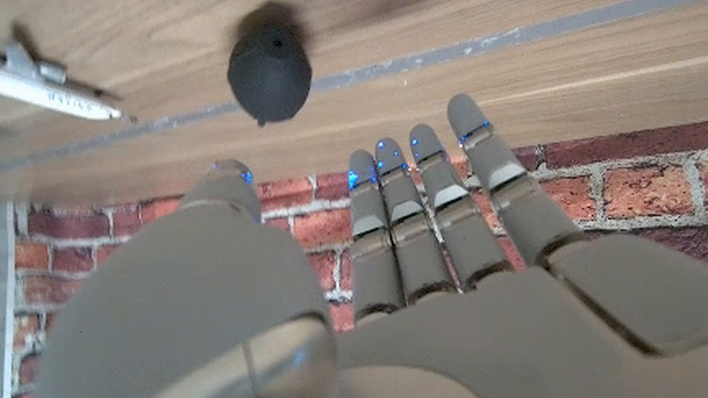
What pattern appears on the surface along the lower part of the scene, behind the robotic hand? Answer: It has a brick pattern of reddish blocks separated by pale mortar lines.
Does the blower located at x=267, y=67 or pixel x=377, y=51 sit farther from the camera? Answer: Pixel x=377, y=51.
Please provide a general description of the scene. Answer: A grey robotic hand with jointed fingers extends towards a wood-grain surface crossed by a grey strip. A dark, rounded, bulb-like object rests on that surface, and a white model airplane is partly visible to the left. A reddish brick-patterned surface appears behind the hand.
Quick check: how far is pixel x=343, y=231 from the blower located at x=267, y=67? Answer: 35.8 centimetres.
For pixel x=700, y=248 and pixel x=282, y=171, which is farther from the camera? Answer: Pixel x=282, y=171.
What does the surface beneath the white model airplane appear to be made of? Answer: Wood or wood-effect laminate.
